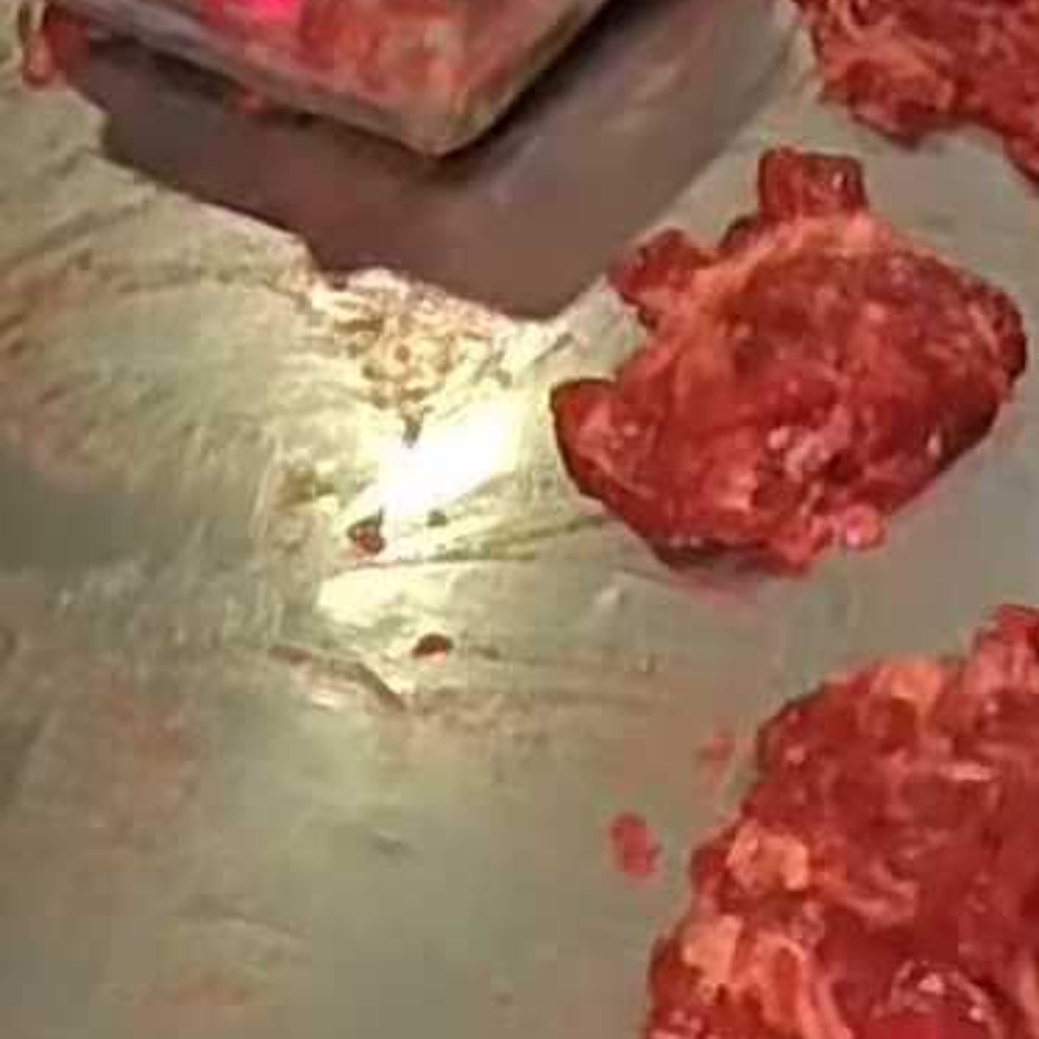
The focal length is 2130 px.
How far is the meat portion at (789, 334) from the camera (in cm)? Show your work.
Opposite edges: (622, 523), (910, 238)
Real size: about 14.5 cm
Apparent size = sqrt((910 - 622)^2 + (523 - 238)^2) = 405 px
Depth = focal length * real size / apparent size = 2130 * 14.5 / 405 = 76.3 cm
